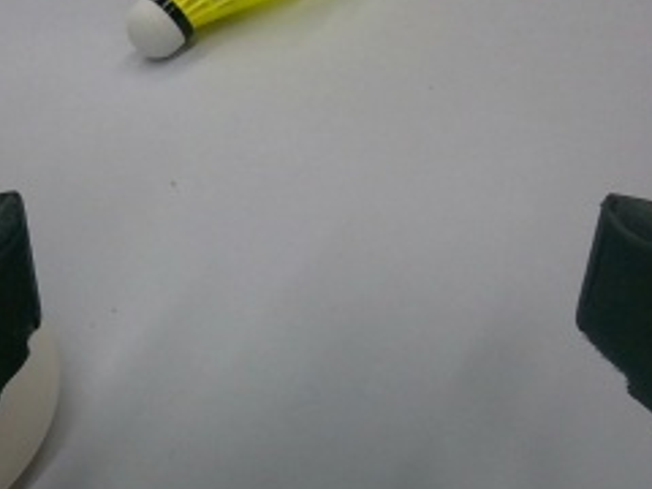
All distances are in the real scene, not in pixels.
- Distance, the point at (340, 158) to the point at (436, 267)? Use a full sentence.
- Measured in 3D, the distance from the point at (340, 158) to the point at (436, 267) is 5.7 centimetres.
- What's the length of the vector from the point at (552, 457) to the point at (596, 120)? Use a full sentence.
- Measured point to point, the point at (552, 457) and the point at (596, 120) are 11.6 centimetres apart.
- In this picture, how far from the camera is the point at (596, 120)? Use a full sentence.
- Looking through the camera, the point at (596, 120) is about 19.9 centimetres away.
- The point at (436, 267): less than 10 centimetres from camera?
- no
- Is distance camera to the point at (340, 158) smaller than 10 centimetres?
- no
- Need the closer of the point at (552, 457) and the point at (194, 259) to the camera. Use a full sentence.
- Of the point at (552, 457) and the point at (194, 259), nearest the camera position is the point at (552, 457).
- Based on this photo, what's the distance between the point at (476, 441) and the point at (484, 134)? Use a full sentence.
- The real-world distance between the point at (476, 441) and the point at (484, 134) is approximately 10.7 centimetres.
- How far into the scene is the point at (476, 441), counting from the camera? Use a full sentence.
- In this image, the depth of the point at (476, 441) is roughly 13.3 centimetres.
